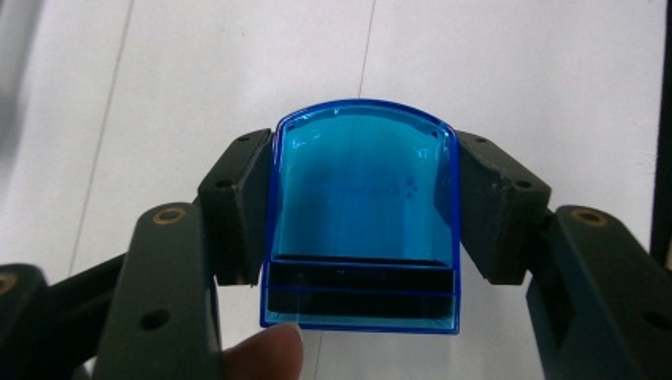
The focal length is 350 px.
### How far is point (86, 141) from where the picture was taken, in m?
0.127

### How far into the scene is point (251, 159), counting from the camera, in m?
0.085

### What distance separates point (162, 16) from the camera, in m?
0.132

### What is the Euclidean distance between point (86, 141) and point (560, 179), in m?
0.176

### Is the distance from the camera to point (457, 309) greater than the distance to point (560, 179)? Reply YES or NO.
NO

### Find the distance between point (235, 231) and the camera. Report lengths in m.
0.077

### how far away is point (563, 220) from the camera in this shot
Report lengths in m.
0.071

